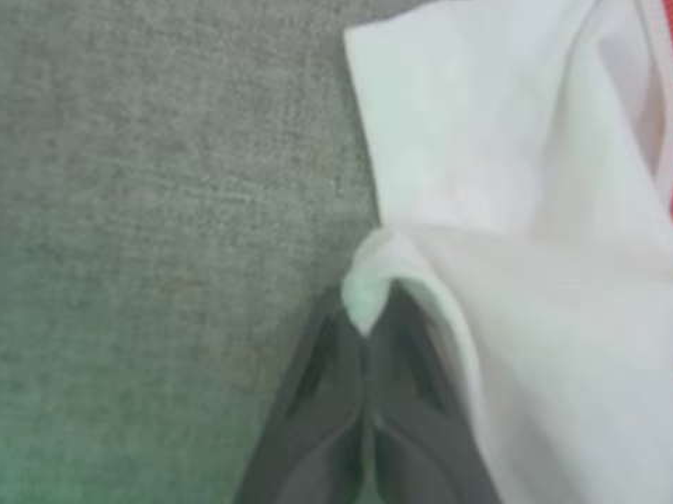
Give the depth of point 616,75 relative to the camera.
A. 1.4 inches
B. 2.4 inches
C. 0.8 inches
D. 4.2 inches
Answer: D
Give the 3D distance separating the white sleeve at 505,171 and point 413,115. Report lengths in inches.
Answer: 0.6 inches
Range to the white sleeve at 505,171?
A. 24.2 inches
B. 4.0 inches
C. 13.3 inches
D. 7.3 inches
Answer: B
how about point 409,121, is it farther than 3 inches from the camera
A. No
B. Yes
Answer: B
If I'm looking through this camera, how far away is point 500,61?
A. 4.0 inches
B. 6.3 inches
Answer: A
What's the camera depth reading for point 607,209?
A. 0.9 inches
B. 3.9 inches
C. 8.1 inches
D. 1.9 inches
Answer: B
